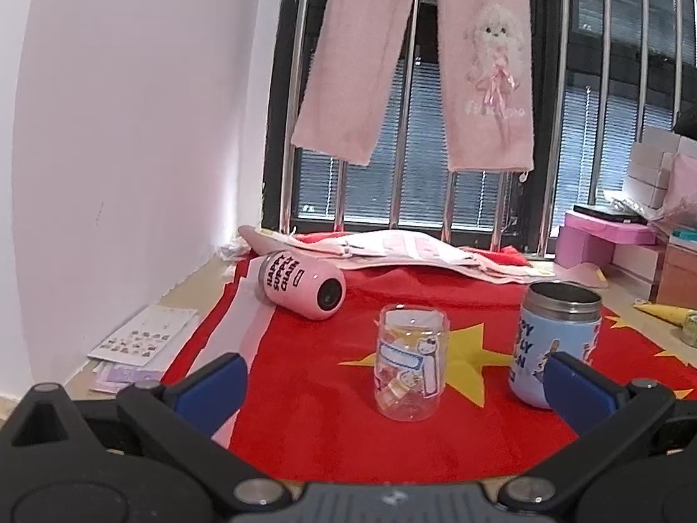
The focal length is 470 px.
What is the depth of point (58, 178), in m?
0.366
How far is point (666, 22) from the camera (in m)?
1.127
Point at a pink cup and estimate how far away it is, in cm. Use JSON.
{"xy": [307, 286], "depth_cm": 61.8}
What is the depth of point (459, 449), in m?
0.372
